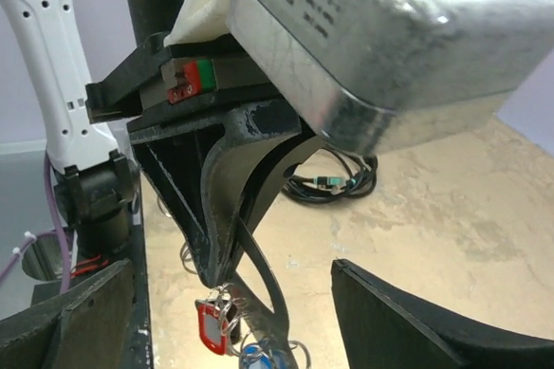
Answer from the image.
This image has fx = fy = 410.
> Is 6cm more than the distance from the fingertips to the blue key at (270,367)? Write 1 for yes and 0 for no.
0
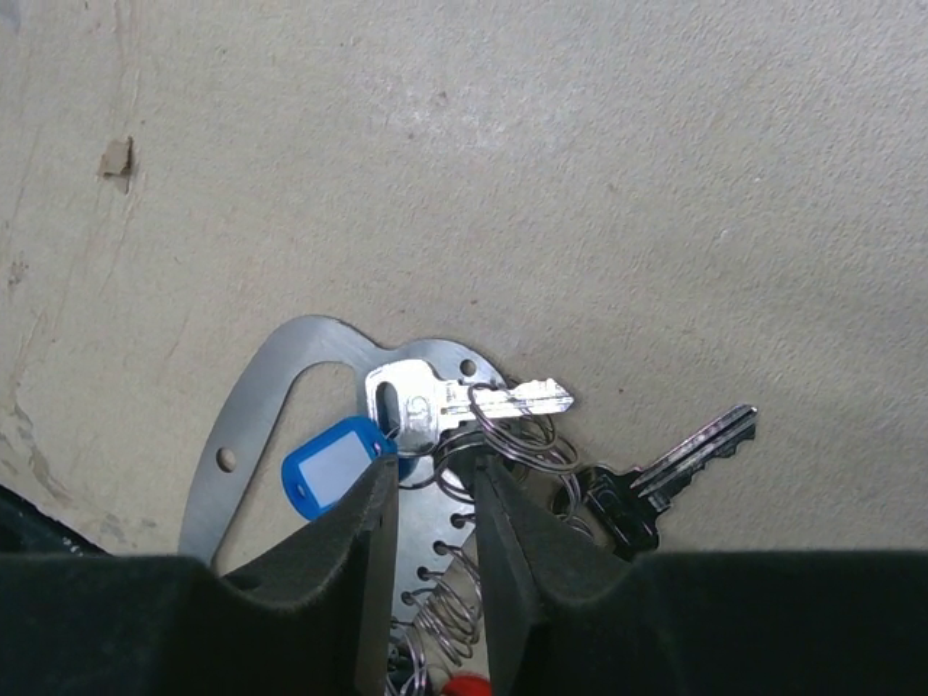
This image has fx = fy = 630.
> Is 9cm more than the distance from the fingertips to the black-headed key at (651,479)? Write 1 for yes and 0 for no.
1
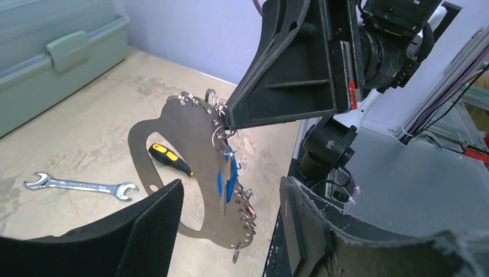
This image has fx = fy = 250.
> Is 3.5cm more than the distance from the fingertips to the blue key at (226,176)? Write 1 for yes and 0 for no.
1
